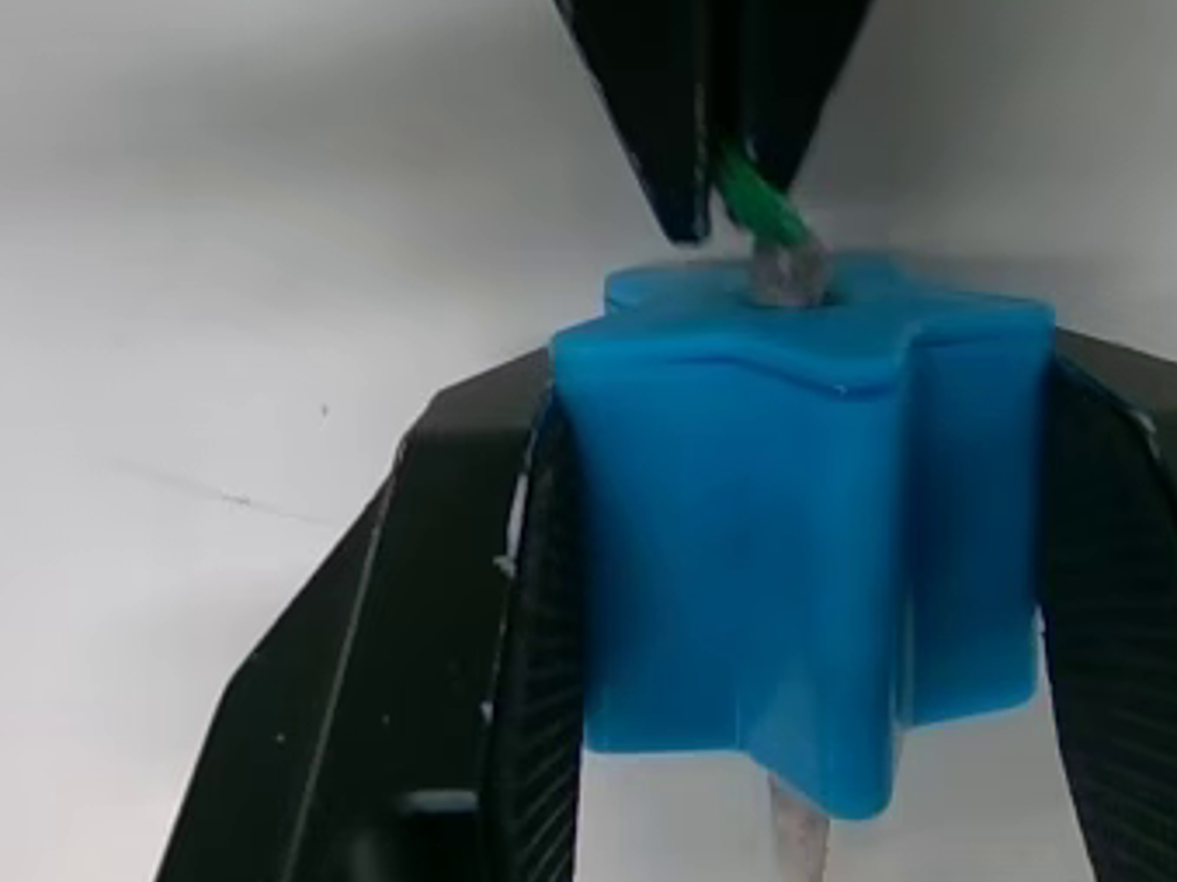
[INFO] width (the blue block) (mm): 28
